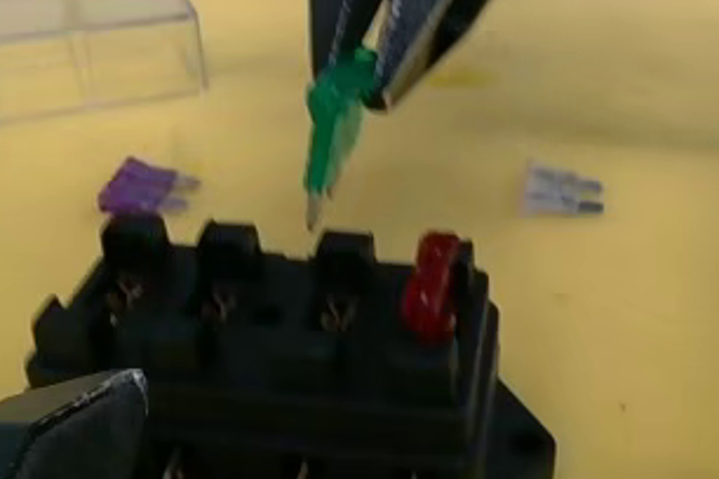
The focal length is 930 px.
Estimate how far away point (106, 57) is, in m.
0.248
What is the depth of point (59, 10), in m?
0.249
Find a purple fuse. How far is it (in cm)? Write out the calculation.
Position in the image: (146, 189)
Edges: (101, 188), (197, 184)
Size in the image = sqrt((197 - 101)^2 + (188 - 184)^2) = 96 px
True size ≈ 2.2 cm
Distance = focal length * true size / size in the image = 930 * 2.2 / 96 = 21.3 cm
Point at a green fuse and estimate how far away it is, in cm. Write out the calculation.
Position in the image: (330, 137)
Edges: (305, 192), (357, 45)
Size in the image = sqrt((357 - 305)^2 + (192 - 45)^2) = 156 px
True size ≈ 2.0 cm
Distance = focal length * true size / size in the image = 930 * 2.0 / 156 = 11.9 cm
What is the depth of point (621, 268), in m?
0.183
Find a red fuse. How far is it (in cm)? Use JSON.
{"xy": [435, 282], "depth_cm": 12.5}
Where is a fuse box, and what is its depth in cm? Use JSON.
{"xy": [287, 416], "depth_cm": 12.2}
